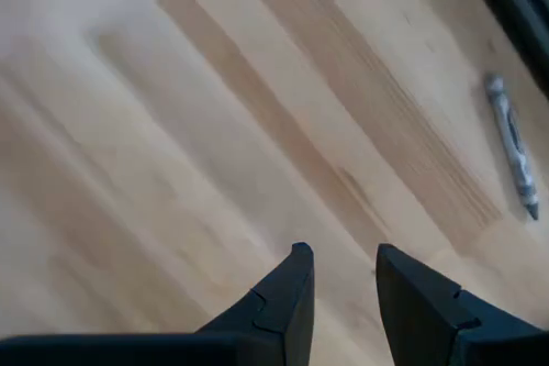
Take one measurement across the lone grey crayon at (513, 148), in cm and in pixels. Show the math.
Actual size ≈ 9.4 cm
Edges: (491, 74), (535, 219)
Size in the image = √((535 - 491)² + (219 - 74)²) = 152 px
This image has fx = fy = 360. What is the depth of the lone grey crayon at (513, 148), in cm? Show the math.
Depth = focal length · actual size / size in the image = 360 · 9.4 / 152 = 22.3 cm
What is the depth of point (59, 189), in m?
0.205
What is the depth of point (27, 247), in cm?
21.0
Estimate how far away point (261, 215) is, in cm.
21.4
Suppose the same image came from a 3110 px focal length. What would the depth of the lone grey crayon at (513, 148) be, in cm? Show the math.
Depth = focal length · actual size / size in the image = 3110 · 9.4 / 152 = 192.3 cm
